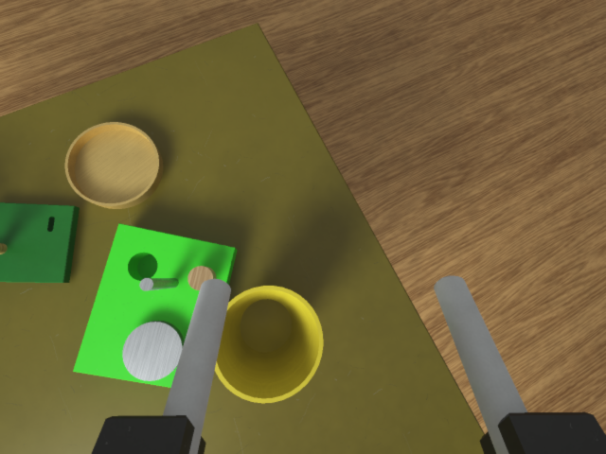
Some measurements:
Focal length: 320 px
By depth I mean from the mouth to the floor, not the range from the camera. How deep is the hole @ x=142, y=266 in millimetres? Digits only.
23
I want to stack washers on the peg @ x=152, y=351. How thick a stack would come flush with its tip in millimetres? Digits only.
9
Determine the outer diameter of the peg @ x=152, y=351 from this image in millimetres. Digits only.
47
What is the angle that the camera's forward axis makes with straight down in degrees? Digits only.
12
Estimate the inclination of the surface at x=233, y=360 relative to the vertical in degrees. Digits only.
8
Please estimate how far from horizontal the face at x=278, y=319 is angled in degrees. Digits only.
0
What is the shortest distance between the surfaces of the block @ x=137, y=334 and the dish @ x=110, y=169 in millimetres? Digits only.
20
